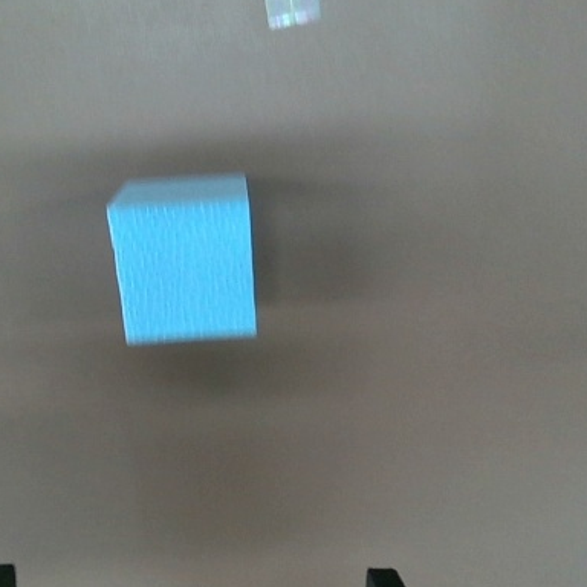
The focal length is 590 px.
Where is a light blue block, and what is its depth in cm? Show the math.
Pixel: (181, 230)
Endpoints: (116, 263), (251, 255)
Size in pixels = √((251 − 116)² + (263 − 255)²) = 135 px
Physical size ≈ 5.7 cm
Distance from the camera = focal length × physical size ÷ size in pixels = 590 × 5.7 ÷ 135 = 24.9 cm
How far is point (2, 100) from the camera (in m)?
0.280
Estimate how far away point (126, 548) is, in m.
0.397
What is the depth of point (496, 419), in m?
0.359
